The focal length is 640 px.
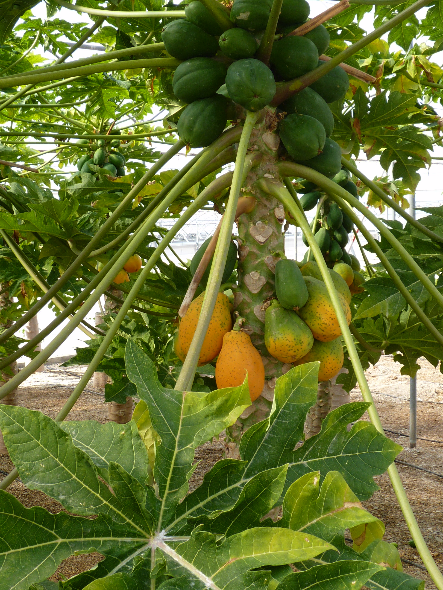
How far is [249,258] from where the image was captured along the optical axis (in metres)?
1.42

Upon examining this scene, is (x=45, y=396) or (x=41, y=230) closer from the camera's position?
(x=41, y=230)

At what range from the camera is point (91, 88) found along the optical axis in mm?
3274

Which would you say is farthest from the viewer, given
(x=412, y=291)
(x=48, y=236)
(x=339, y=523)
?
(x=48, y=236)

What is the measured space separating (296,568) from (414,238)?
1.08m

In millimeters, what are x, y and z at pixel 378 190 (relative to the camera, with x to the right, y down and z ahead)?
(408, -271, 1706)

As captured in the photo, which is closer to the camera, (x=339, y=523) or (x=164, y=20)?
(x=339, y=523)

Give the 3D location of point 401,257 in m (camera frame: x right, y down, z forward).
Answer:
(0.38, -0.08, 1.38)

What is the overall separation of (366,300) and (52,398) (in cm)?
587

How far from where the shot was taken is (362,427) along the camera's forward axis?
770 millimetres

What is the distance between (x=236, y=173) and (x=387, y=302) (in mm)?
619

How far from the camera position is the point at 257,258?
1413mm

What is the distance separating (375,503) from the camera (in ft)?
11.1

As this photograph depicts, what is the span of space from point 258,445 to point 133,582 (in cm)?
21

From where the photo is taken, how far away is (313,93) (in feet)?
4.89

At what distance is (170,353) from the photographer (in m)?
2.08

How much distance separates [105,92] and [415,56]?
1.60 meters

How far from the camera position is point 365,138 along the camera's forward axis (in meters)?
2.21

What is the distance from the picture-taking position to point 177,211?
7.80 ft

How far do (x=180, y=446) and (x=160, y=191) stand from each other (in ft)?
3.27

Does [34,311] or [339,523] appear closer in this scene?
[339,523]

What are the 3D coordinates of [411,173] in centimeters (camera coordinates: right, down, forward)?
(67, -43, 233)

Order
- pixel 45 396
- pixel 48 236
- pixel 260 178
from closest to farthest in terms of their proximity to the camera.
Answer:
pixel 260 178, pixel 48 236, pixel 45 396
